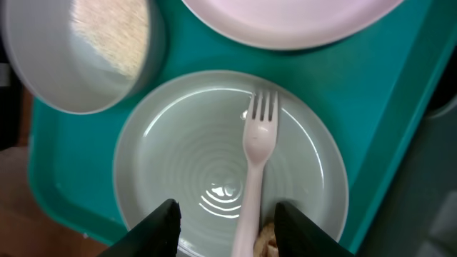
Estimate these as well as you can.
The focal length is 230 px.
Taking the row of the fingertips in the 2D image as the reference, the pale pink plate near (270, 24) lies above it.
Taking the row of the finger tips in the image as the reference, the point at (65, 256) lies below it.
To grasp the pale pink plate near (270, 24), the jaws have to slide right.
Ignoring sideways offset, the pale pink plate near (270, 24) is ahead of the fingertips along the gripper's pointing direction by 11.1 centimetres.
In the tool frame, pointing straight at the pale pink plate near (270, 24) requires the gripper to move up.
